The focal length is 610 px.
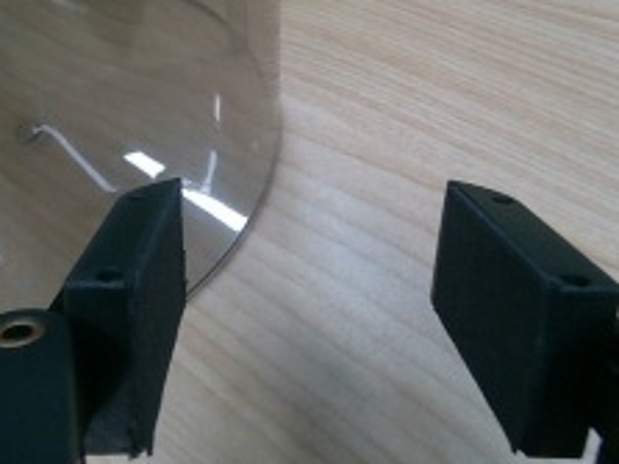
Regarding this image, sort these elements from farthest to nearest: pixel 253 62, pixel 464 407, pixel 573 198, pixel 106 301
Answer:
1. pixel 253 62
2. pixel 573 198
3. pixel 464 407
4. pixel 106 301

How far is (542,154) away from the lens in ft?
0.54

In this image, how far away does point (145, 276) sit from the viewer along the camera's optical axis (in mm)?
72

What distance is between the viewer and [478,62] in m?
0.18

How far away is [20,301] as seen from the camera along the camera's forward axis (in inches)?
5.30

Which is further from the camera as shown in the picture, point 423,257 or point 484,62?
point 484,62

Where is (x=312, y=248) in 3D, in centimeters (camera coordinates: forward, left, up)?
(14.9, 0.0, -0.4)

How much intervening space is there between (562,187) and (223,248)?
87 millimetres

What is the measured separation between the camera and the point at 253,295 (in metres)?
0.14

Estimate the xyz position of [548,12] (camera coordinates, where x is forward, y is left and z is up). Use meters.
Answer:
(0.191, -0.074, 0.068)

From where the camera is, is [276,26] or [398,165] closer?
[398,165]

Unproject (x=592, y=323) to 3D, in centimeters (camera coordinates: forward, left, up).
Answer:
(7.2, -3.2, -1.0)

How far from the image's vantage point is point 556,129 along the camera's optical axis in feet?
0.55

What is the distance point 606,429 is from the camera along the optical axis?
0.07 meters

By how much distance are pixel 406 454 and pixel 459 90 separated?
0.10 metres

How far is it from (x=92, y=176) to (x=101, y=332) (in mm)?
102

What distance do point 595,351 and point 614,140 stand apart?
11.1 centimetres

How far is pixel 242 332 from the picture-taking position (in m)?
0.14

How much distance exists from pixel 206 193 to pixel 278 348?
46 millimetres

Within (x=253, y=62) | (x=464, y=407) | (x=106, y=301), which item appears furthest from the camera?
(x=253, y=62)

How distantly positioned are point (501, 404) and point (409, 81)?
0.379ft

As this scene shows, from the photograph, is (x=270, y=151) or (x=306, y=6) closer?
(x=270, y=151)

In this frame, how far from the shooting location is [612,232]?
0.15m
